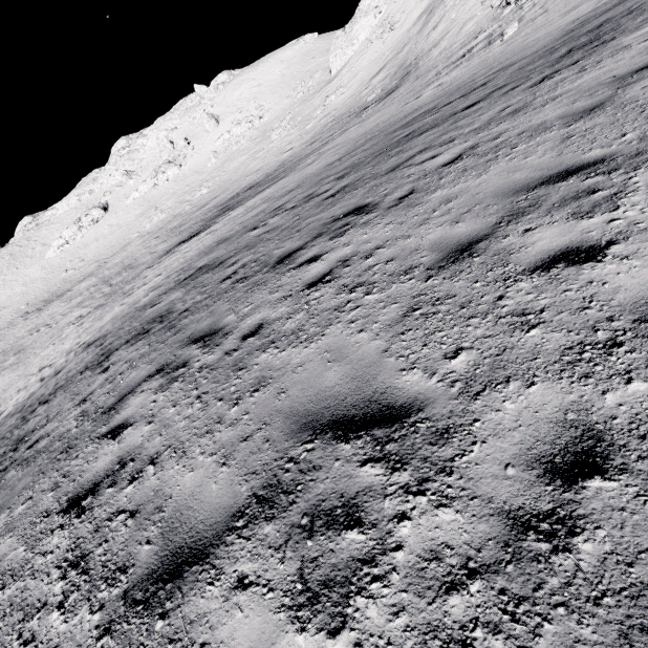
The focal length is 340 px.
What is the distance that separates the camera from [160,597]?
2297 millimetres

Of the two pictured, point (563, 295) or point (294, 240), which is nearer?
point (563, 295)

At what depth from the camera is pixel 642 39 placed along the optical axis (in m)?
7.22

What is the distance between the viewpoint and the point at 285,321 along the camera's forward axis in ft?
15.8

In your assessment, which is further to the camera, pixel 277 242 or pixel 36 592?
pixel 277 242

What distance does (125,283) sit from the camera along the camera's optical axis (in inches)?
1052

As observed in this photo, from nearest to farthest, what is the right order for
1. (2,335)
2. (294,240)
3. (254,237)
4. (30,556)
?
(30,556)
(294,240)
(254,237)
(2,335)

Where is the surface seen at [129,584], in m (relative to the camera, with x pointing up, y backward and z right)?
(-1.98, -2.52, -1.48)

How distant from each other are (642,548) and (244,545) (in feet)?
7.06

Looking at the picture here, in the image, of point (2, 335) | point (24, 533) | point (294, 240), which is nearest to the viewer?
point (24, 533)

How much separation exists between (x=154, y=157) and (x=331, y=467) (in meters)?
75.7

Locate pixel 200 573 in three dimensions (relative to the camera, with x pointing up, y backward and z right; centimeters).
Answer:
(-171, -228, -85)

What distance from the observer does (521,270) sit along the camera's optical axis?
3213 mm

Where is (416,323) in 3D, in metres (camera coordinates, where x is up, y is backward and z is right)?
(0.00, -3.31, 0.91)

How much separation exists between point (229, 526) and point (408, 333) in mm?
2209

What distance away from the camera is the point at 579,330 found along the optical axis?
2.41m

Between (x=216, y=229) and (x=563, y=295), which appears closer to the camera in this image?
(x=563, y=295)

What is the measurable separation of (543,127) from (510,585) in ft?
23.3

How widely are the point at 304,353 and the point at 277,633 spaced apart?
2471mm

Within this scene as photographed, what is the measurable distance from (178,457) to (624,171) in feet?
18.6

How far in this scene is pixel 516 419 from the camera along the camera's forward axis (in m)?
2.11

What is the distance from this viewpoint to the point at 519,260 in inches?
131

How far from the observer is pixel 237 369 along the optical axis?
14.4ft
